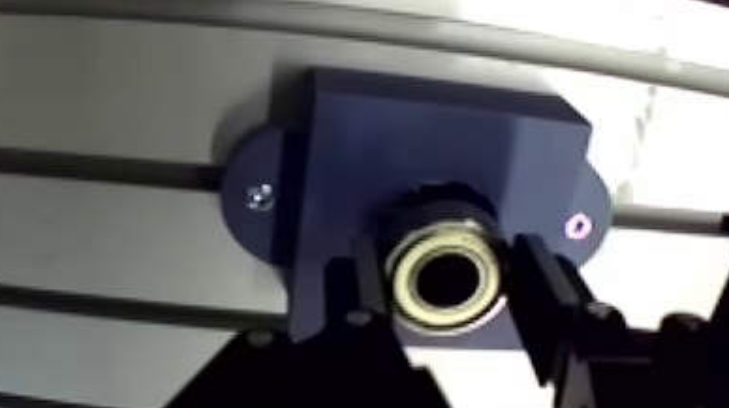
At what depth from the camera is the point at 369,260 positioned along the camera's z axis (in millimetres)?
165

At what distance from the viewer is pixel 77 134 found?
0.649 feet

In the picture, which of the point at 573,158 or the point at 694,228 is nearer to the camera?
the point at 573,158

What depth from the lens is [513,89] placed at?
202mm

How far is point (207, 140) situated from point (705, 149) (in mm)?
159

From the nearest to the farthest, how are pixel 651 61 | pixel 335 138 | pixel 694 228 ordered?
pixel 335 138, pixel 651 61, pixel 694 228

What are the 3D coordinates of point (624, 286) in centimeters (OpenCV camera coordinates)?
(9.1, 2.9, 24.1)

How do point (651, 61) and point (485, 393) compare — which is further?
point (485, 393)

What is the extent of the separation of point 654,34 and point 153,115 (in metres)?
0.15

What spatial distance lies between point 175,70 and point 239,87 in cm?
1.9

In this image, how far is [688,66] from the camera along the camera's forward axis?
0.697ft

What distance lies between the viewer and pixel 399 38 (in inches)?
7.87

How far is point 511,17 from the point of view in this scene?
0.20 metres

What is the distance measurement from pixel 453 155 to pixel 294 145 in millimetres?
44

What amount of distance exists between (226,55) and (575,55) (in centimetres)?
10.2

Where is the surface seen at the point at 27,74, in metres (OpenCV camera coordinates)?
(-0.096, -0.037, 0.188)

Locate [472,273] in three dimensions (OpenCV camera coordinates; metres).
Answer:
(0.028, 0.018, 0.184)

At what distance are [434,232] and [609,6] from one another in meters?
0.09

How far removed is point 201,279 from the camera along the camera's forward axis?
223 mm

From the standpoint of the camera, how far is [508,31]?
20.2 cm

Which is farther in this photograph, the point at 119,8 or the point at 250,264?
the point at 250,264

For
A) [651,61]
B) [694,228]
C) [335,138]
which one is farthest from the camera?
[694,228]

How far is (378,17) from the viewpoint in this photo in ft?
0.65
